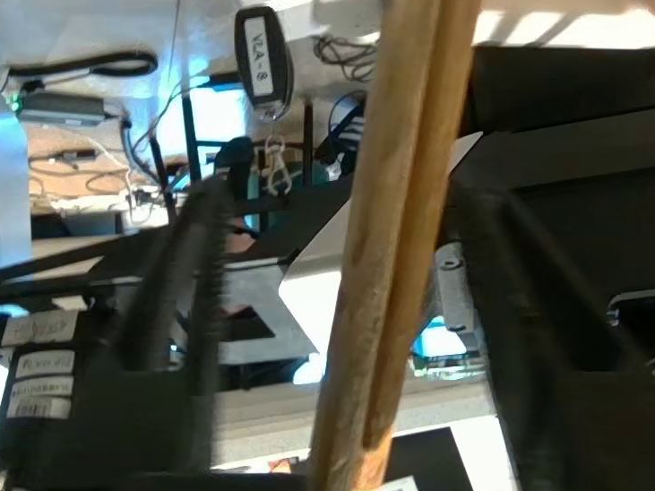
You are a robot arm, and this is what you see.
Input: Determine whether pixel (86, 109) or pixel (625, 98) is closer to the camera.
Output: pixel (625, 98)
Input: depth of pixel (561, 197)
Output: 272 mm
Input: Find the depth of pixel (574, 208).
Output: 269 mm
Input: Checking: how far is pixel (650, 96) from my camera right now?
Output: 297 mm
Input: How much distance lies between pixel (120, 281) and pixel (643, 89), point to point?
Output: 290 mm
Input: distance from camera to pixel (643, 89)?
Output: 299 mm
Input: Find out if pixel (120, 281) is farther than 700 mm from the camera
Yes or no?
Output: no
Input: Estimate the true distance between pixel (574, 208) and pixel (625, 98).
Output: 75 mm
